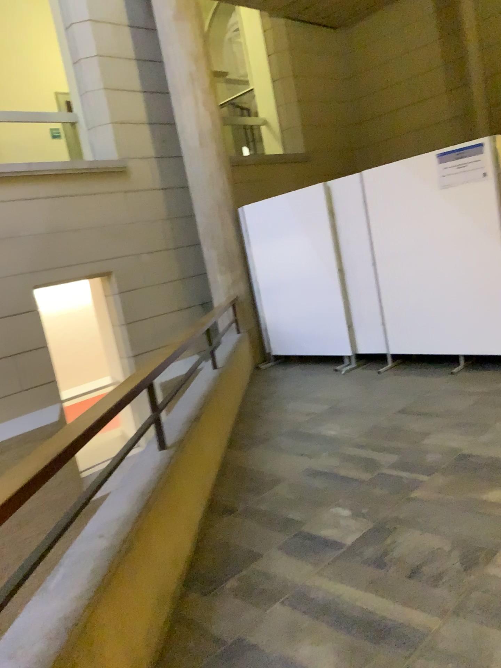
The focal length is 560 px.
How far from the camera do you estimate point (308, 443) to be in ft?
13.0

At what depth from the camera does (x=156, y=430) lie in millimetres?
3160

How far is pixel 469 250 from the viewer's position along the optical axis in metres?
4.75

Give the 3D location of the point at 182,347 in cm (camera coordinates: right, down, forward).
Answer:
(-45, 14, 379)

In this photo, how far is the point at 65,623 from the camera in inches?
63.6

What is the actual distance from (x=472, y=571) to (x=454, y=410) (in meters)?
1.98

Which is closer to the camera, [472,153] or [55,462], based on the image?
[55,462]

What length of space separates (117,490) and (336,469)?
1.50 metres

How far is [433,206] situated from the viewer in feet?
16.0

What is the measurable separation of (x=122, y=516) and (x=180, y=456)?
2.60ft

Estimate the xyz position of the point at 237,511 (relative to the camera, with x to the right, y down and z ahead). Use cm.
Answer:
(-7, 104, 313)

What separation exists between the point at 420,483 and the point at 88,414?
189 cm

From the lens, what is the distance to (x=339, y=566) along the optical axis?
2.44 metres

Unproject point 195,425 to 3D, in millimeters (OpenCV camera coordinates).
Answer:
(-336, 618, 3492)

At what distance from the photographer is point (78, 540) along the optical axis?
79.9 inches

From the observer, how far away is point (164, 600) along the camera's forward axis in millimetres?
2289

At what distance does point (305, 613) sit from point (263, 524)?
0.78m

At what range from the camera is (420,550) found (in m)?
2.44

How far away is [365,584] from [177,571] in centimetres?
83
